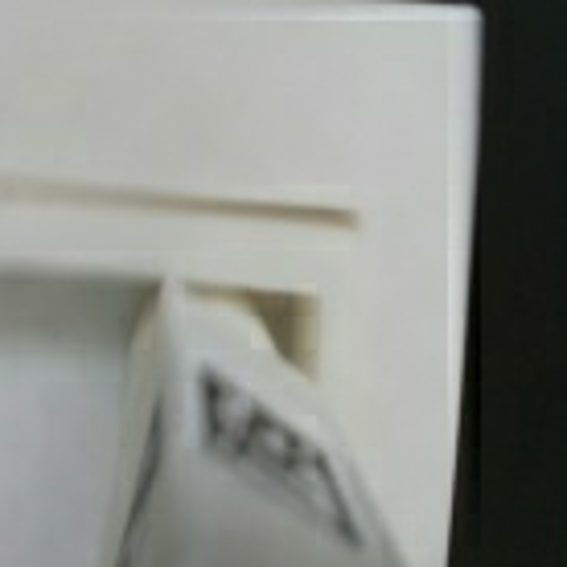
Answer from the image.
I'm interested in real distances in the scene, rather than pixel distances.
What's the straight distance from the spot at pixel (x=347, y=289) over to the spot at pixel (x=310, y=191)? Answer: 0.5in
What's the range from the camera to the spot at pixel (x=371, y=80)? Answer: 4.5in
Now determine: the spot at pixel (x=310, y=191) or the spot at pixel (x=482, y=166), which is farther from the camera? Answer: the spot at pixel (x=482, y=166)
How long would a straight line from the spot at pixel (x=371, y=80) to the spot at pixel (x=499, y=536) be? Answer: 3.1in
How far is the spot at pixel (x=482, y=166) to the spot at pixel (x=396, y=117)? Answer: 1.6in
is the spot at pixel (x=347, y=289) more distant from the lens than the spot at pixel (x=540, y=527)
Answer yes or no. Answer: no
What's the camera depth reading for the spot at pixel (x=396, y=117)? Answer: 4.6in
What is the distance between the camera and the spot at pixel (x=499, y=536)? Answer: 6.3in
